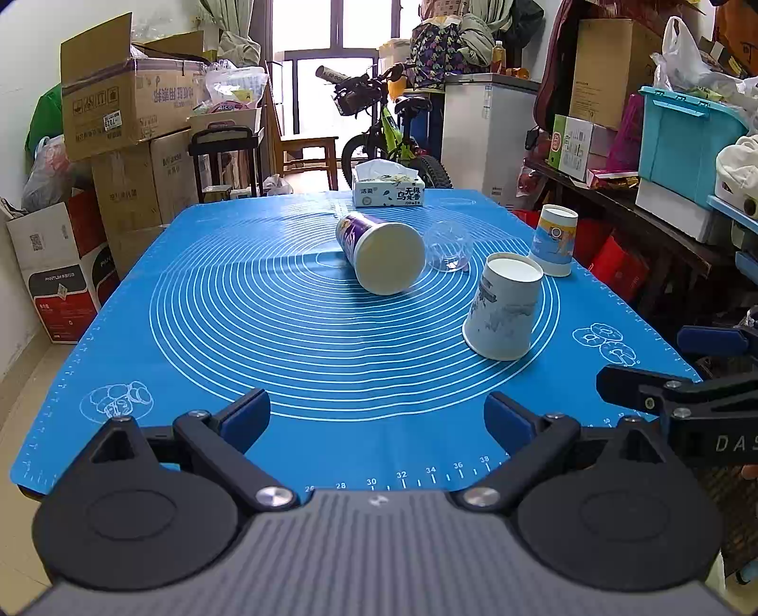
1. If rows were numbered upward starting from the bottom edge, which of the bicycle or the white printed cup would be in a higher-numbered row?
The bicycle.
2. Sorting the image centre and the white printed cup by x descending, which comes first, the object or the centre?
The object.
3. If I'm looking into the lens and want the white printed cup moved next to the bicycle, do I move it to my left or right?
Right.
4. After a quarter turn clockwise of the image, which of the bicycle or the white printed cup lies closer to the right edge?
The bicycle.
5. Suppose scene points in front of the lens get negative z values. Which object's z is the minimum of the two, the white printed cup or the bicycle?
The bicycle.
